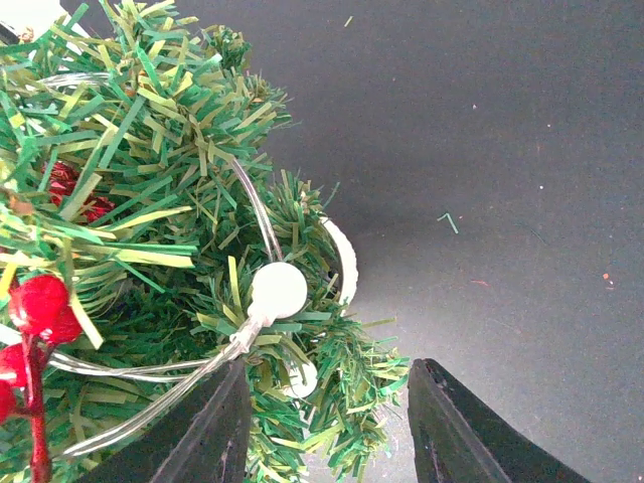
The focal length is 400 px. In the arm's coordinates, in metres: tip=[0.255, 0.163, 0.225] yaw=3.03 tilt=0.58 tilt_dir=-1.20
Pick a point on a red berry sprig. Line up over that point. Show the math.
Red berry sprig: pixel (41, 312)
Going straight down, the gripper lands at: (374, 336)
Offset right in the picture ≈ -0.034 m
Offset up in the picture ≈ 0.020 m
Picture right, in the arm's axes = (cos(yaw), sin(yaw)) = (cos(3.03), sin(3.03)) = (-0.994, 0.111)
Picture up, in the arm's axes = (-sin(yaw), cos(yaw)) = (-0.111, -0.994)
Move = offset right · picture right + offset up · picture up = -0.034 · (-0.994, 0.111) + 0.020 · (-0.111, -0.994) = (0.032, -0.024) m
Goal = tip + move = (0.255, 0.163) + (0.032, -0.024) = (0.287, 0.139) m
Distance to move = √(0.032² + (-0.024)²) = 0.040 m
Lined up before moving (within 0.02 m)? 0.040 ≥ 0.02, so no
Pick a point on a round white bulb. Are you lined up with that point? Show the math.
Round white bulb: pixel (278, 282)
Going straight down, the gripper lands at: (374, 336)
Offset right in the picture ≈ -0.016 m
Offset up in the picture ≈ 0.023 m
Picture right, in the arm's axes = (cos(yaw), sin(yaw)) = (cos(3.03), sin(3.03)) = (-0.994, 0.111)
Picture up, in the arm's axes = (-sin(yaw), cos(yaw)) = (-0.111, -0.994)
Move = offset right · picture right + offset up · picture up = -0.016 · (-0.994, 0.111) + 0.023 · (-0.111, -0.994) = (0.013, -0.025) m
Goal = tip + move = (0.255, 0.163) + (0.013, -0.025) = (0.268, 0.138) m
Distance to move = √(0.013² + (-0.025)²) = 0.028 m
Lined up (within 0.02 m)? 0.028 ≥ 0.02, so no
